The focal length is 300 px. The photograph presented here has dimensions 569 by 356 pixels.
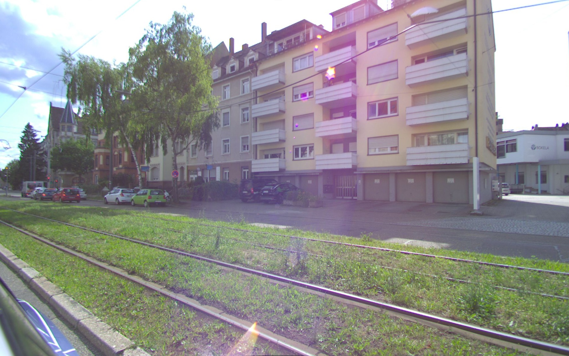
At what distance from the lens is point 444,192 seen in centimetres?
2062

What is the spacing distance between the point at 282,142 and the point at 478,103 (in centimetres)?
1624

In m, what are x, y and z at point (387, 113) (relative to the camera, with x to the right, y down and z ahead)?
(8.35, -4.78, 23.01)

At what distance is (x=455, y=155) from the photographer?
19.0 meters

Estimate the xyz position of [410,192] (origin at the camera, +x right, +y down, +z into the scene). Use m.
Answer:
(9.75, 1.15, 22.04)

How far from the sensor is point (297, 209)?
19.7 metres

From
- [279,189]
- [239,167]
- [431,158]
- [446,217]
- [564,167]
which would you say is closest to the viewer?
[446,217]

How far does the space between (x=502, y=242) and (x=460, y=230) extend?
2.49 metres

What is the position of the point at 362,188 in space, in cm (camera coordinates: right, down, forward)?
(673, 90, 2414)

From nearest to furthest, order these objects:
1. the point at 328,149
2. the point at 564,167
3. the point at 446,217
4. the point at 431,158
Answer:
the point at 446,217 → the point at 431,158 → the point at 328,149 → the point at 564,167

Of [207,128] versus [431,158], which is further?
[207,128]

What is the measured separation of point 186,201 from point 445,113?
2317 centimetres

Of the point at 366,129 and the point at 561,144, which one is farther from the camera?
the point at 561,144

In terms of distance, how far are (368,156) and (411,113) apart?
4620 millimetres

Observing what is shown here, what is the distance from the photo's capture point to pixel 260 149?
31.6 meters

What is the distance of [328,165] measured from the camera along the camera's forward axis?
2497cm

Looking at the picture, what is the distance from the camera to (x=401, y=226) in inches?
457

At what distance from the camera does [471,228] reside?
36.0 ft

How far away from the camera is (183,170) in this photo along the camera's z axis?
41782 mm

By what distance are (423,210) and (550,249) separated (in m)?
9.89

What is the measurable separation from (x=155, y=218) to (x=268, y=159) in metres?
16.9

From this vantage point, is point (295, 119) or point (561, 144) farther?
point (561, 144)

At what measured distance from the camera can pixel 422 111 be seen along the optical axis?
66.7 feet
